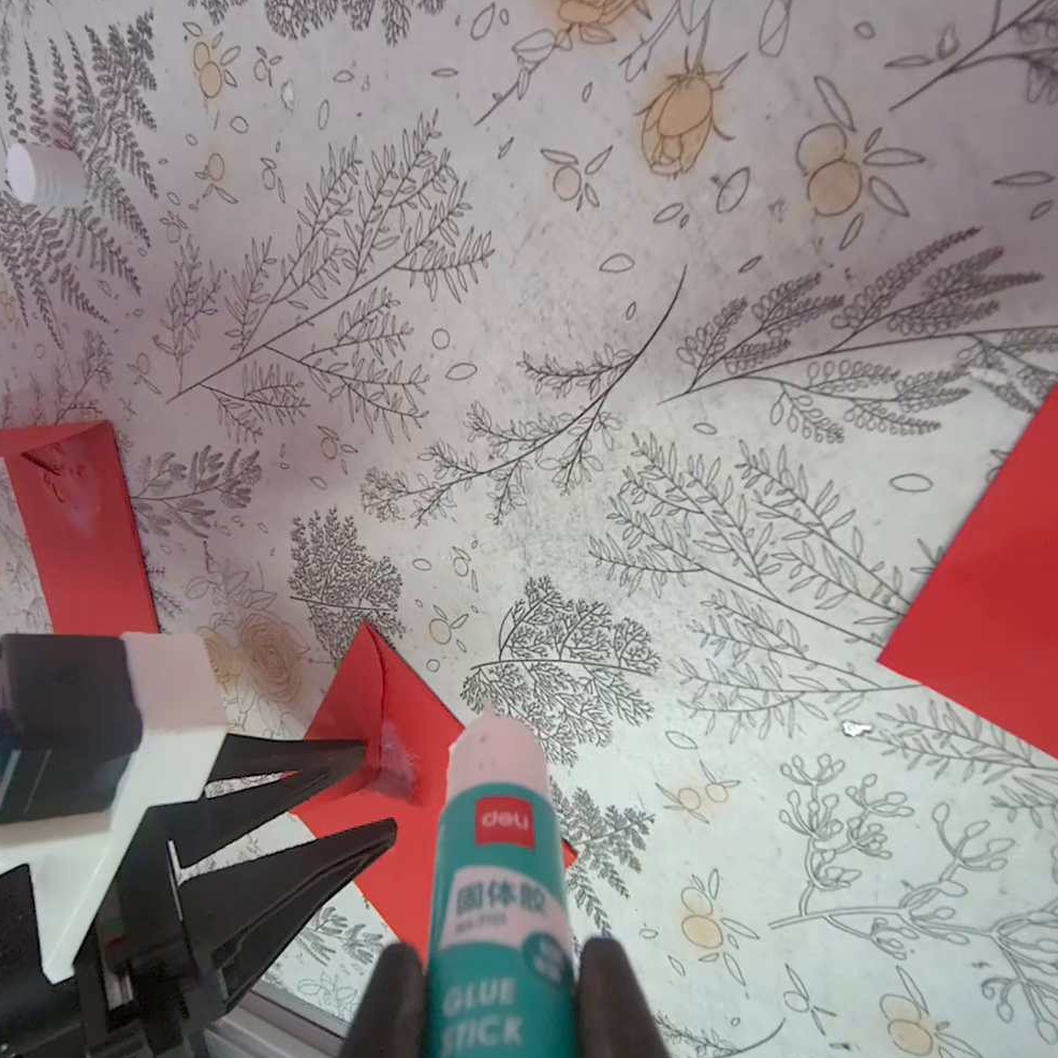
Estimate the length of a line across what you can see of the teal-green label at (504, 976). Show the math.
Actual size ~ 1.6 cm
Edges: (429, 979), (572, 974)
Size in the image = sqrt((572 - 429)**2 + (979 - 974)**2) = 143 px
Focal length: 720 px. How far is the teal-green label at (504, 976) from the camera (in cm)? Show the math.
Depth = focal length * actual size / size in the image = 720 * 1.6 / 143 = 8.1 cm
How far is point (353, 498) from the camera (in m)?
0.26
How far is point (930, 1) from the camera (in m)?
0.14
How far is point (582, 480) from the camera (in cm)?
20.9
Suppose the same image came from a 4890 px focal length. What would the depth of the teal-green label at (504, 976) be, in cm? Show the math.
Depth = focal length * actual size / size in the image = 4890 * 1.6 / 143 = 54.7 cm
